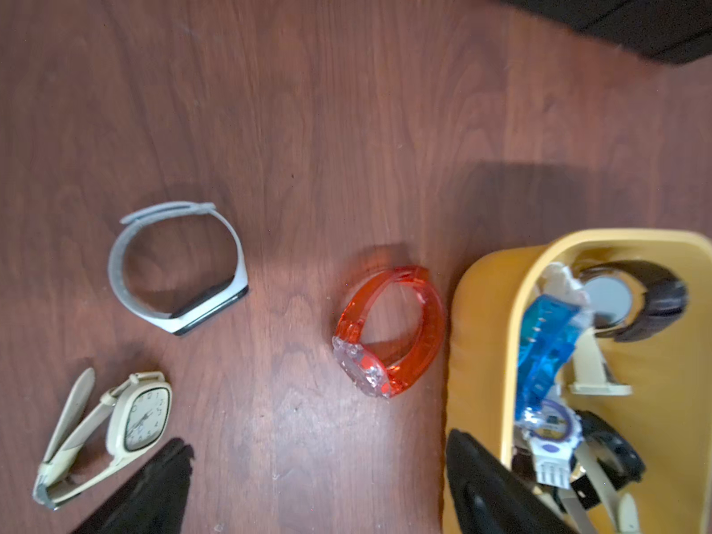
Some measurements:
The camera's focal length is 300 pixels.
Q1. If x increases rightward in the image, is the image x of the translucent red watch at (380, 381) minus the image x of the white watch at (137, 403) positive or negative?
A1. Positive

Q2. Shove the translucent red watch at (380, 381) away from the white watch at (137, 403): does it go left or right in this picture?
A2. Right

